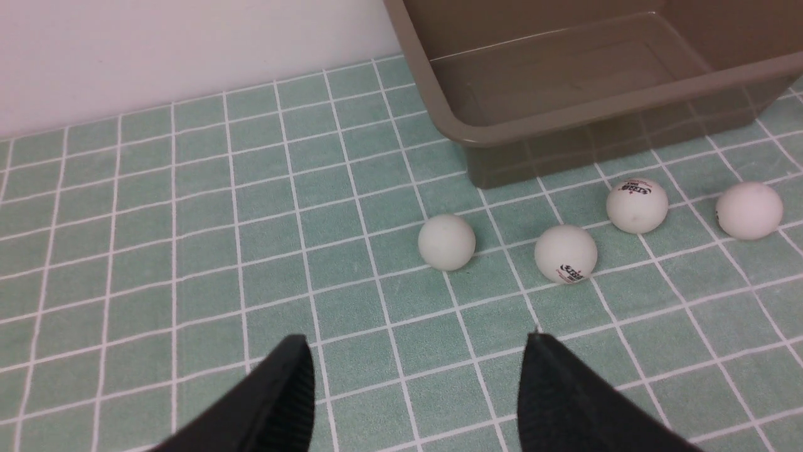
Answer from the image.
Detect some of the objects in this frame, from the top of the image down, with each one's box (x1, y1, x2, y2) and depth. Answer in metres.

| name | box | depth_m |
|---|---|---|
| brown plastic bin | [385, 0, 803, 188] | 0.515 |
| white ball | [606, 178, 669, 234] | 0.386 |
| white ball | [715, 182, 784, 240] | 0.385 |
| white ball | [418, 214, 476, 271] | 0.381 |
| white ball | [534, 225, 597, 284] | 0.367 |

